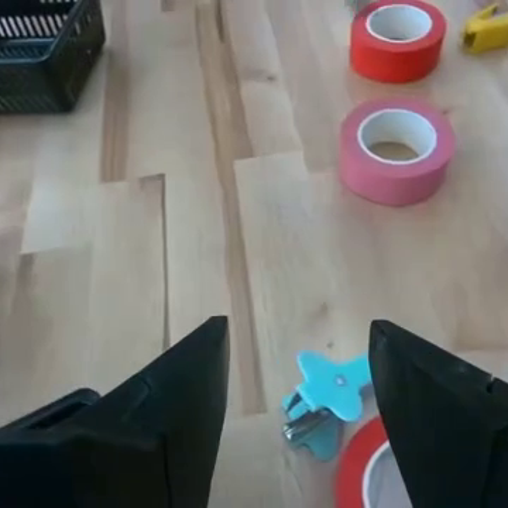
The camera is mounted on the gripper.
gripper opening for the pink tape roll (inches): 2.3
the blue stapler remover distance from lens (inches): 6.6
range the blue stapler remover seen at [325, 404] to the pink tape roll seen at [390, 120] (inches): 6.9
